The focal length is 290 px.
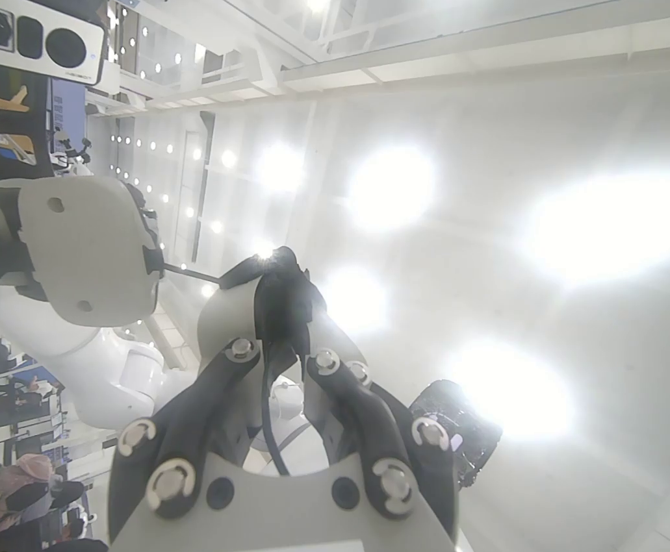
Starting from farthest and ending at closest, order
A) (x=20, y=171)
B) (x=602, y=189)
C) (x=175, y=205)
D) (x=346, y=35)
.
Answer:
1. (x=175, y=205)
2. (x=346, y=35)
3. (x=602, y=189)
4. (x=20, y=171)

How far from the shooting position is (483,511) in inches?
160.12

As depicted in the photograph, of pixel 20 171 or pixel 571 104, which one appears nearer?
pixel 20 171

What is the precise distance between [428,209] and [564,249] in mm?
1414

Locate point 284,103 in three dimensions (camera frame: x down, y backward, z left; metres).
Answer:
(-3.074, -5.231, 0.963)

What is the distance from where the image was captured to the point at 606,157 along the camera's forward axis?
315.0 cm

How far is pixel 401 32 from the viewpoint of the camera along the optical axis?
164.35 inches

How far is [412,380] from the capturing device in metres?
4.114

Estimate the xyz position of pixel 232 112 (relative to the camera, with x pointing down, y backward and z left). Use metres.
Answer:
(-3.355, -5.836, 2.178)

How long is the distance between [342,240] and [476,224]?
1.817 m

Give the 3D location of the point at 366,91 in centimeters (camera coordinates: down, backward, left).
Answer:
(-272.1, -453.6, -39.8)

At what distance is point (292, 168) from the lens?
513.6 cm

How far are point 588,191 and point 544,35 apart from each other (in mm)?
1520

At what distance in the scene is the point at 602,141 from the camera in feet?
10.410

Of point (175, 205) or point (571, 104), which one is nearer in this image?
point (571, 104)

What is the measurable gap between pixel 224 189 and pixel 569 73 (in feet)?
17.261

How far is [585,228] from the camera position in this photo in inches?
126.76

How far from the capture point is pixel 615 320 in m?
3.145

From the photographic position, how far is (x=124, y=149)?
245.63 inches

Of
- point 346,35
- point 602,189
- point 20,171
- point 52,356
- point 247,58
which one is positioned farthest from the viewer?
point 247,58

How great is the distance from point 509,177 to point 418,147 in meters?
1.168

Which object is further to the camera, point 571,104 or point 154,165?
point 154,165

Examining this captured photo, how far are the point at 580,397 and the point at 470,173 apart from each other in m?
2.666
